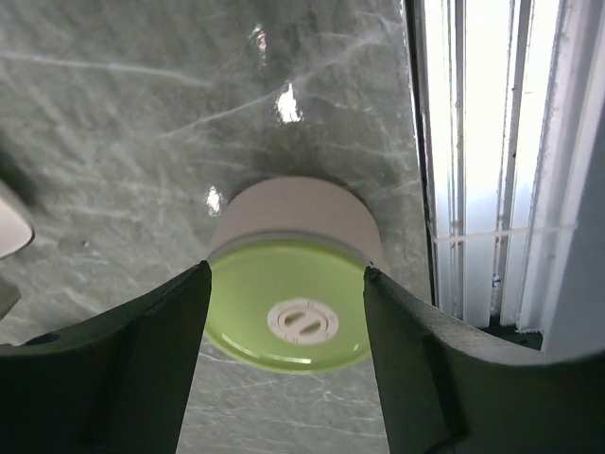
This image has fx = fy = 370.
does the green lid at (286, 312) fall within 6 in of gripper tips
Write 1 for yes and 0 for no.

1

